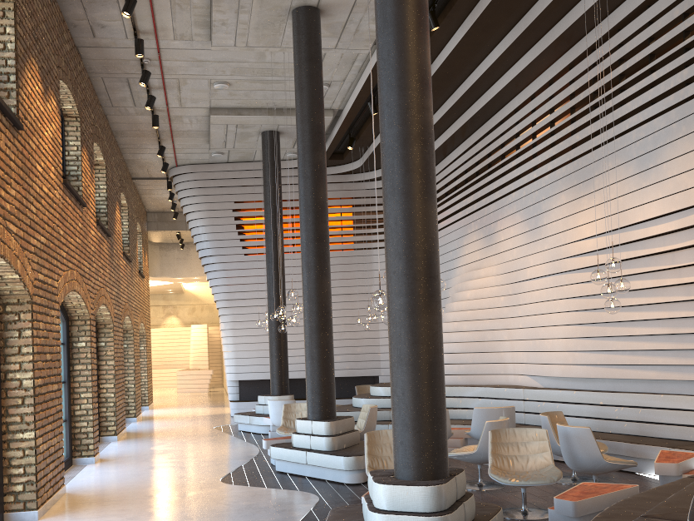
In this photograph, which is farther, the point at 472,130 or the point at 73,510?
the point at 472,130

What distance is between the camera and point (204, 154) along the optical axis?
55.6ft

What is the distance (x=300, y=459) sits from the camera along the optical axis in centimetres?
899

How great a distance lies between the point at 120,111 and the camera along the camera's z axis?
13.8 metres

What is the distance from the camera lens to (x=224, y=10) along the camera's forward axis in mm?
9707

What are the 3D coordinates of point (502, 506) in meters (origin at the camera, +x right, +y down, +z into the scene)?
(1.53, 2.41, 7.08)

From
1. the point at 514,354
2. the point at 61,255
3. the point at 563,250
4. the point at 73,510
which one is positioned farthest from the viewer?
the point at 514,354

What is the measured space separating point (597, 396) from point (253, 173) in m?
10.6

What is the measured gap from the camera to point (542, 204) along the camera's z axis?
35.2ft

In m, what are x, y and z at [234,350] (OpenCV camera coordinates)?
(-2.75, 2.21, 17.75)

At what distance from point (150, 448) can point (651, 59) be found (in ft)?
31.1

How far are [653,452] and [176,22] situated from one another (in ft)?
26.9

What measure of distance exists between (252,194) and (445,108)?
6.32 metres

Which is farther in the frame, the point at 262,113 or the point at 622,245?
the point at 262,113

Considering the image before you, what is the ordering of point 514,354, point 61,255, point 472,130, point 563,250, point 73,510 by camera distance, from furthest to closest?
point 472,130 → point 514,354 → point 563,250 → point 61,255 → point 73,510

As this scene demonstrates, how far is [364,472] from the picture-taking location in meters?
8.48

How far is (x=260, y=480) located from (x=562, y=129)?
628cm

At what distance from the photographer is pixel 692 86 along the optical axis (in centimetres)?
753

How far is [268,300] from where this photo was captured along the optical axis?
14.6 m

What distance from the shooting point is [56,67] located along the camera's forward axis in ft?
30.6

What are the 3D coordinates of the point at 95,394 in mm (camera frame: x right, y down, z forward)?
(-3906, 2063, 11091)

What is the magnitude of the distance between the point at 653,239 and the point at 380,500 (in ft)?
16.9

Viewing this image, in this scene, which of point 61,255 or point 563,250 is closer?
point 61,255
